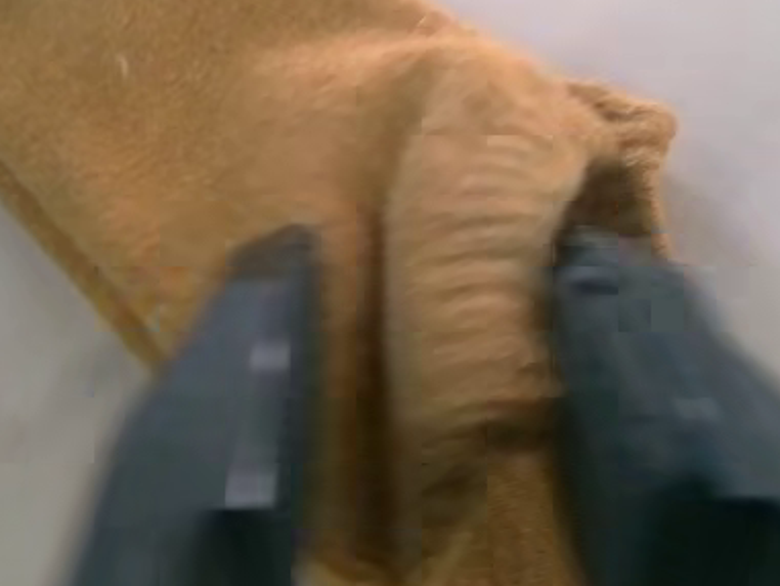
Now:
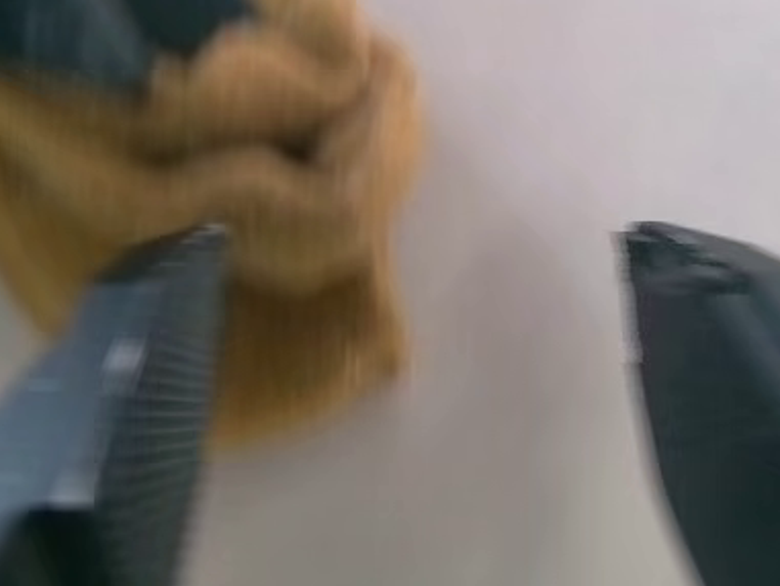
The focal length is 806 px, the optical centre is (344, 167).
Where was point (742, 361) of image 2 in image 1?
on the gripper
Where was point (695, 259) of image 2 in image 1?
on the gripper
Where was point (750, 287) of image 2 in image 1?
on the gripper
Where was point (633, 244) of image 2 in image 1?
on the gripper
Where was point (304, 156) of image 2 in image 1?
moved
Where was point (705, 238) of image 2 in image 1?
on the gripper
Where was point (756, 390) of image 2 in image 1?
on the gripper
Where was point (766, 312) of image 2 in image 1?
on the gripper
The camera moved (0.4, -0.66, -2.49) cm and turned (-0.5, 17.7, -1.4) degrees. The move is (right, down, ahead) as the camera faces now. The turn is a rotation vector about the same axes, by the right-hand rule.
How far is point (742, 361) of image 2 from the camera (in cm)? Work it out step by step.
Same point in image 1: it moves with the camera, so can't triangulate
Depth ≈ 6.9 cm
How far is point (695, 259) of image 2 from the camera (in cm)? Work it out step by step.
Same point in image 1: it moves with the camera, so can't triangulate
Depth ≈ 8.6 cm
